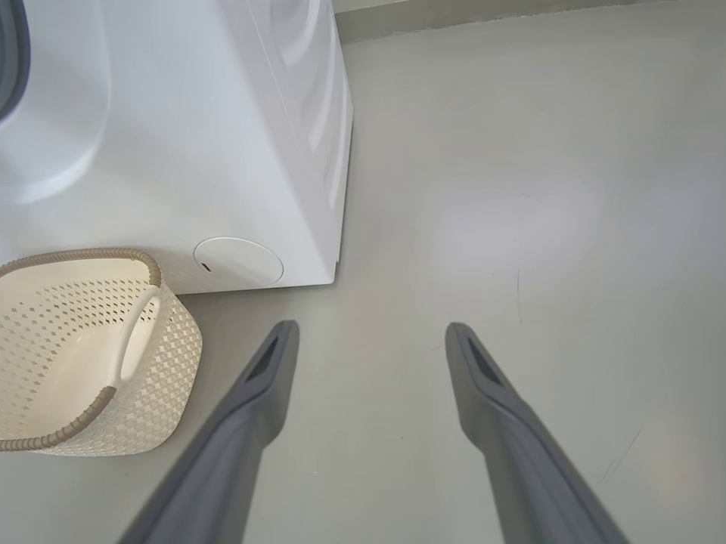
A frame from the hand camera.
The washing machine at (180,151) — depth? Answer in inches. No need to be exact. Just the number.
13
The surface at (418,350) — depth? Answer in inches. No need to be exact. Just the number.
18
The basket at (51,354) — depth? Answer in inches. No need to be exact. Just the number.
21
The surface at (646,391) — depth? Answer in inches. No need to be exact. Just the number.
15
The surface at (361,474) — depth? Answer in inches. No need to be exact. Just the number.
15
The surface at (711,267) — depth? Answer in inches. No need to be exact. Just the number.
18
